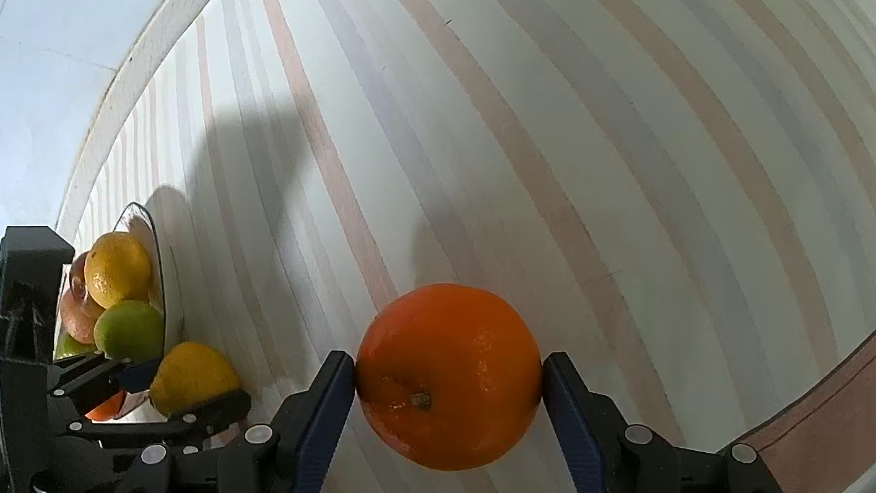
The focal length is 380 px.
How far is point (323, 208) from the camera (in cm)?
18.2
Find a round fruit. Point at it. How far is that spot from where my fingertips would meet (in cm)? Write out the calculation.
Where the fingertips would meet: at (449, 366), depth ≈ 12.9 cm
Round fruit: at (447, 360), depth ≈ 9.9 cm
Forward = object depth − fingertip depth = 9.9 − 12.9 = -3.0 cm
Right of the fingertips ≈ -0.1 cm
Down from the fingertips ≈ -1.0 cm
Total distance = √(forward² + right² + down²) = √((-3.0)² + (-0.1)² + (-1.0)²) = 3.2 cm
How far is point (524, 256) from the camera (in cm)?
14.4
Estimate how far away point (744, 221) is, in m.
0.111
